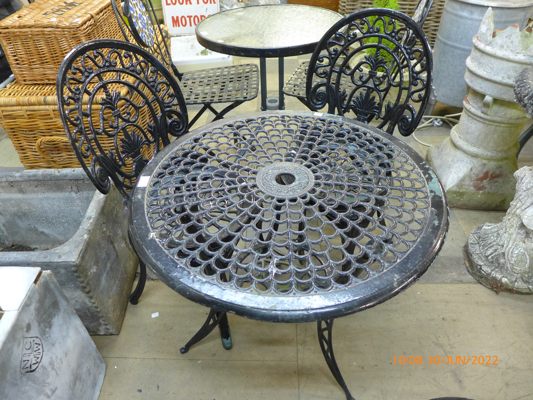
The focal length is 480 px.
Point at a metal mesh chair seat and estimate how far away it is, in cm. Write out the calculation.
Position in the image: (221, 84)
Edges: (181, 89), (258, 80)
Apparent span = sqrt((258 - 181)^2 + (89 - 80)^2) = 78 px
True span: about 30.3 cm
Distance = focal length * true span / apparent span = 480 * 30.3 / 78 = 186.5 cm
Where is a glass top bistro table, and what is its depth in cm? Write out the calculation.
Position in the image: (266, 35)
Edges: (197, 39), (341, 17)
Apparent span = sqrt((341 - 197)^2 + (39 - 17)^2) = 146 px
True span: about 57.5 cm
Distance = focal length * true span / apparent span = 480 * 57.5 / 146 = 189.0 cm
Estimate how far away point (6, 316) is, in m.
1.044
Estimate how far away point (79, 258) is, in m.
1.240
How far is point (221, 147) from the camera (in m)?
1.260
